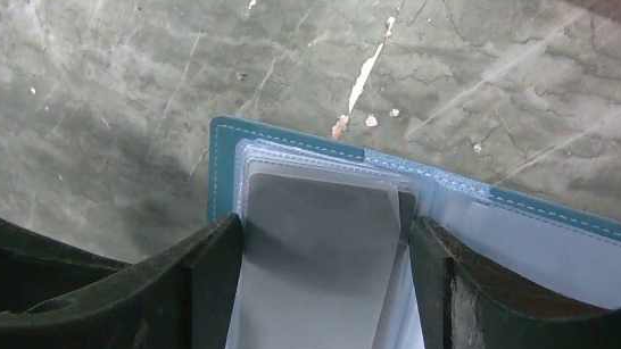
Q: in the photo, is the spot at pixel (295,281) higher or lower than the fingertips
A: lower
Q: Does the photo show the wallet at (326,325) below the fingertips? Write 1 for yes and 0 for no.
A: 1
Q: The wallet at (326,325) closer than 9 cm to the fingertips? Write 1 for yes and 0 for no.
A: 1
